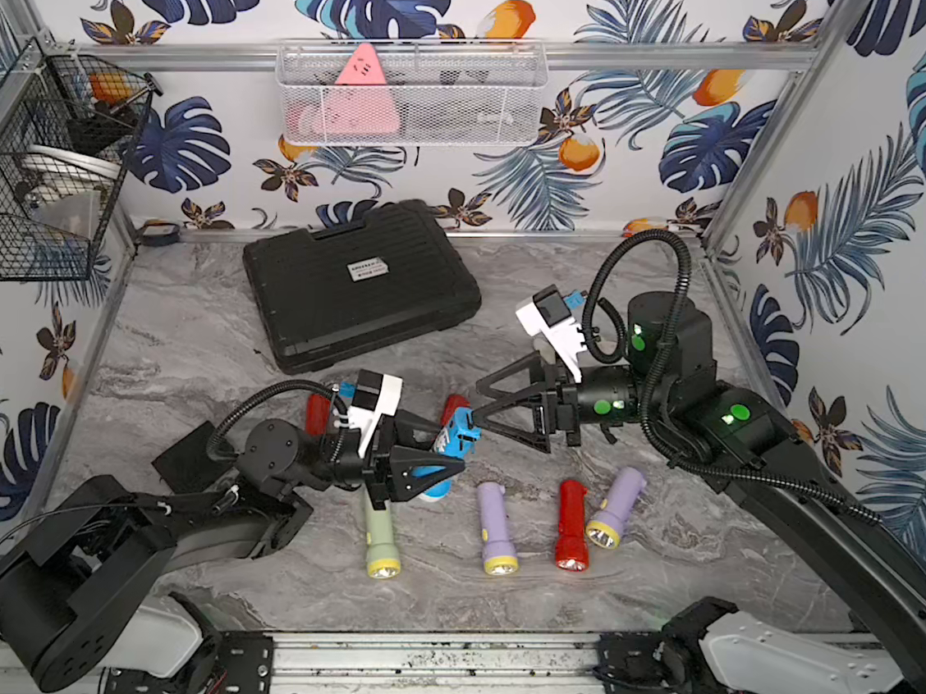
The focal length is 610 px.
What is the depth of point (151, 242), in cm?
123.6
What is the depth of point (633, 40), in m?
0.953
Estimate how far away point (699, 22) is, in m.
0.936
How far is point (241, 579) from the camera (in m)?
0.834
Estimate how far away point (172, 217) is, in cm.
126.8
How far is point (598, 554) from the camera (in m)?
0.848
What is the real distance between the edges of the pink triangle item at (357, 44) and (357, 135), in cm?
13.1
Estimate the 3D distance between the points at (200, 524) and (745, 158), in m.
1.107
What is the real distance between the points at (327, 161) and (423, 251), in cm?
25.1
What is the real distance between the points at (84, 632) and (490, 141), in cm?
78.8
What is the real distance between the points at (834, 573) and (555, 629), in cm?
41.9
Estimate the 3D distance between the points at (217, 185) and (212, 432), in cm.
51.6
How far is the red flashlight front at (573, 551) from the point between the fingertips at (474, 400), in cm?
33.0
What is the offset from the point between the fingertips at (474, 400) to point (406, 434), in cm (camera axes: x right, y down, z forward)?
-7.1, 4.4, 3.9
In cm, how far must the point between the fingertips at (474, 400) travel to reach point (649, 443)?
17.4
